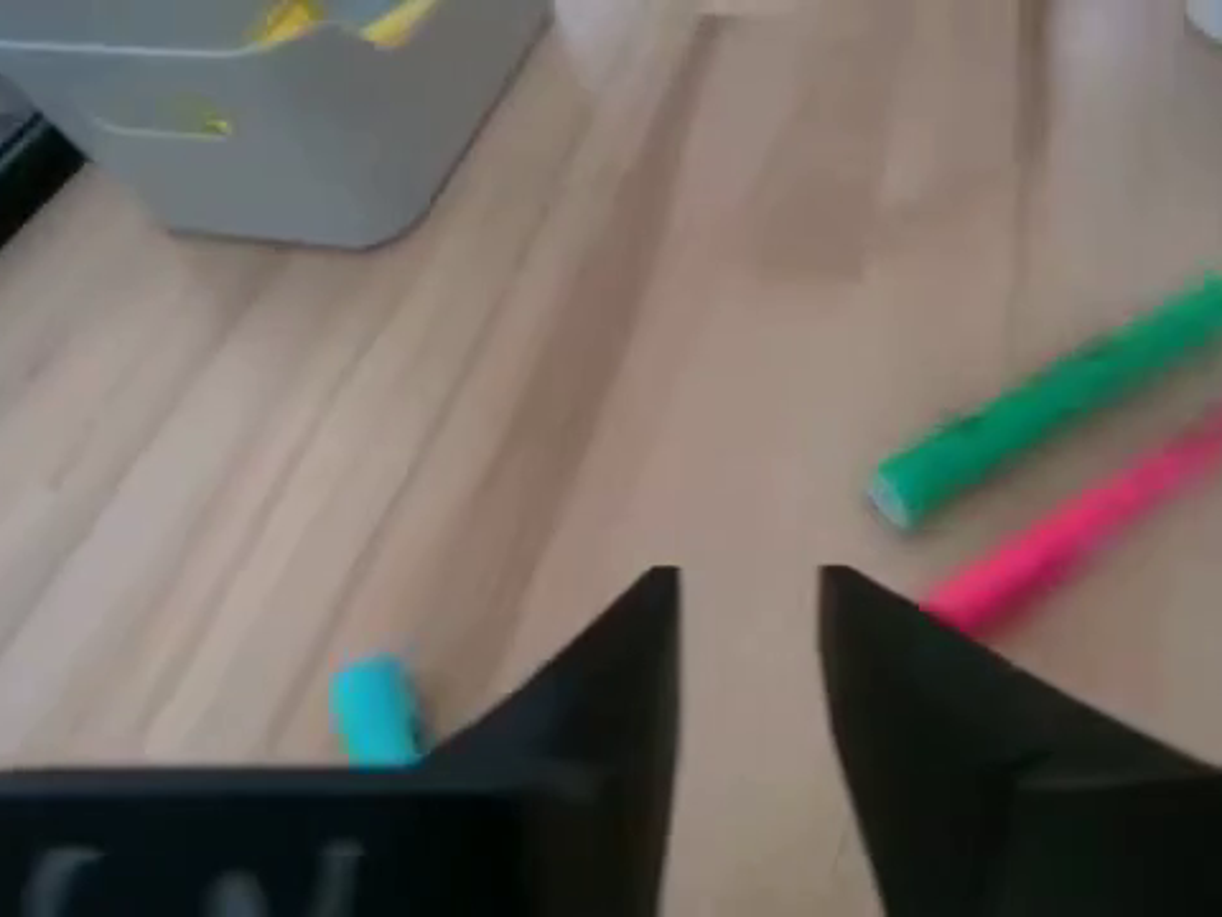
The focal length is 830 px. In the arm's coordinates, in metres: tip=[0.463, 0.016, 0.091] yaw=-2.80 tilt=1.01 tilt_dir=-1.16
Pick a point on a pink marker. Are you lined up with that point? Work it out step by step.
Pink marker: at (1045, 551)
Where the gripper would land if lowered straight down: (776, 802)
Error right in the image ≈ 0.068 m
Error up in the image ≈ 0.051 m
Image right, in the arm's axes = (cos(yaw), sin(yaw)) = (cos(-2.80), sin(-2.80)) = (-0.942, -0.335)
Image up, in the arm's axes = (-sin(yaw), cos(yaw)) = (0.335, -0.942)
Move = error right * image right + error up * image up = 0.068 * (-0.942, -0.335) + 0.051 * (0.335, -0.942) = (-0.047, -0.071) m
Goal = tip + move = (0.463, 0.016) + (-0.047, -0.071) = (0.416, -0.055) m
Distance to move = sqrt((-0.047)^2 + (-0.071)^2) = 0.085 m
Lined up (within 0.02 m)? 0.085 >= 0.02, so no
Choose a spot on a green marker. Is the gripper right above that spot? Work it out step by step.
Green marker: at (983, 436)
Where the gripper would land if lowered straight down: (776, 802)
Error right in the image ≈ 0.059 m
Error up in the image ≈ 0.082 m
Image right, in the arm's axes = (cos(yaw), sin(yaw)) = (cos(-2.80), sin(-2.80)) = (-0.942, -0.335)
Image up, in the arm's axes = (-sin(yaw), cos(yaw)) = (0.335, -0.942)
Move = error right * image right + error up * image up = 0.059 * (-0.942, -0.335) + 0.082 * (0.335, -0.942) = (-0.028, -0.097) m
Goal = tip + move = (0.463, 0.016) + (-0.028, -0.097) = (0.435, -0.081) m
Distance to move = sqrt((-0.028)^2 + (-0.097)^2) = 0.101 m
Lined up (within 0.02 m)? 0.101 >= 0.02, so no
